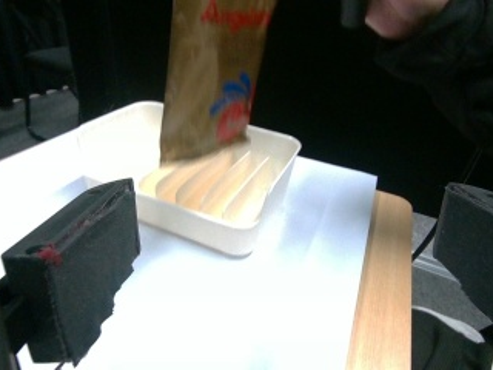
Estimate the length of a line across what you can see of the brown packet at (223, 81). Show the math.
Actual size ≈ 6.9 cm
Endpoints: (166, 76), (255, 85)
Apparent size = sqrt((255 - 166)^2 + (85 - 76)^2) = 89 px
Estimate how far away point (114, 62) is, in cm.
132.9
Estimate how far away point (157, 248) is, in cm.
35.6
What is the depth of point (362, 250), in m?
0.389
